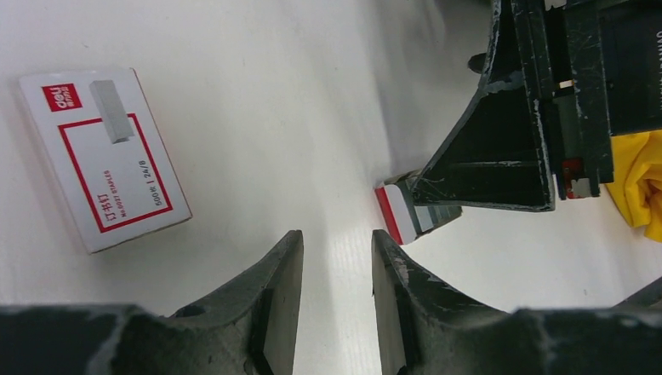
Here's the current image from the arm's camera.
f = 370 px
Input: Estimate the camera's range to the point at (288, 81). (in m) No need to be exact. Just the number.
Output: 0.21
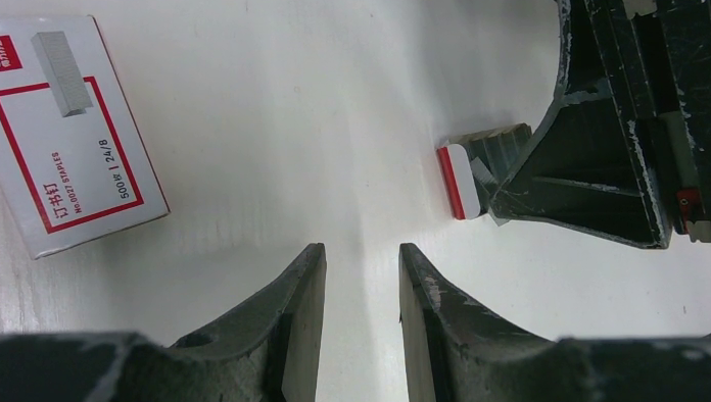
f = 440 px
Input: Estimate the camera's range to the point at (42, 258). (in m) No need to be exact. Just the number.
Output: 0.14
